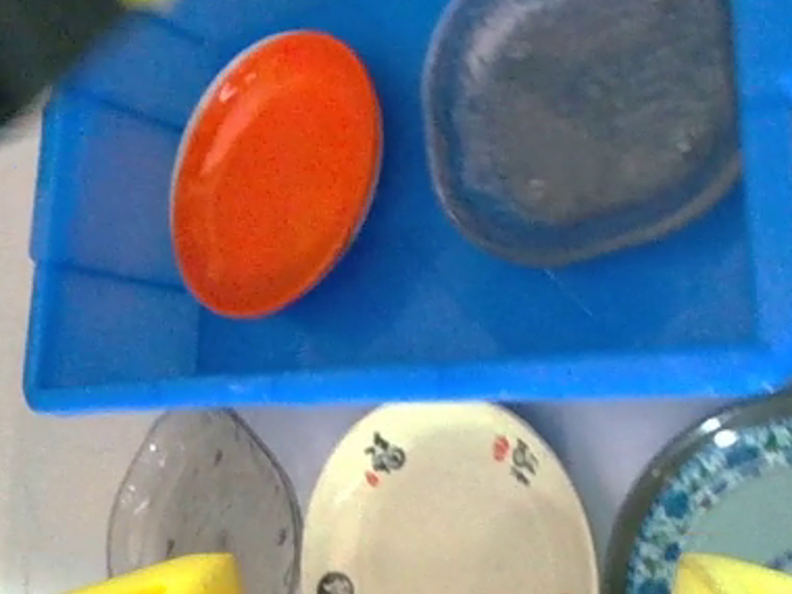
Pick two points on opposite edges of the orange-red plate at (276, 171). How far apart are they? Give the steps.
Actual size ≈ 15.0 cm
Edges: (238, 316), (313, 32)
Size in the image = √((313 − 238)² + (316 − 32)²) = 294 px
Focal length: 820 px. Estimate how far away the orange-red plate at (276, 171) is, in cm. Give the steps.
Distance from the camera = focal length × actual size ÷ size in the image = 820 × 15.0 ÷ 294 = 41.8 cm
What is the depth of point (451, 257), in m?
0.376
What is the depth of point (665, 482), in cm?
29.5
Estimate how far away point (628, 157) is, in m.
0.316
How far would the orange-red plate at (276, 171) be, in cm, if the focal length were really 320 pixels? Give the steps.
Distance from the camera = focal length × actual size ÷ size in the image = 320 × 15.0 ÷ 294 = 16.3 cm
